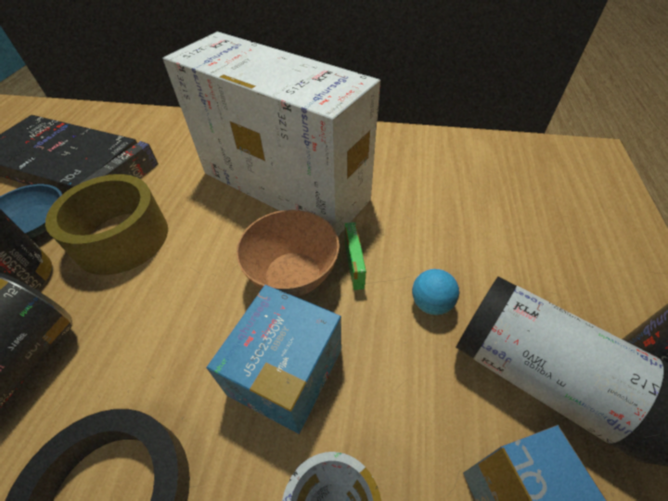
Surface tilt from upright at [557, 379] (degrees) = 32 degrees
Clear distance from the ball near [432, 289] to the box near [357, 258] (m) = 0.042 m
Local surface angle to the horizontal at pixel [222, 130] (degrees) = 90 degrees
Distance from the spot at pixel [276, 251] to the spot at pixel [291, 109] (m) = 0.137 m
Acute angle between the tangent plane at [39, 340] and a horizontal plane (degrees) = 89 degrees
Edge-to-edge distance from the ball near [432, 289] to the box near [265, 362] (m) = 0.073 m
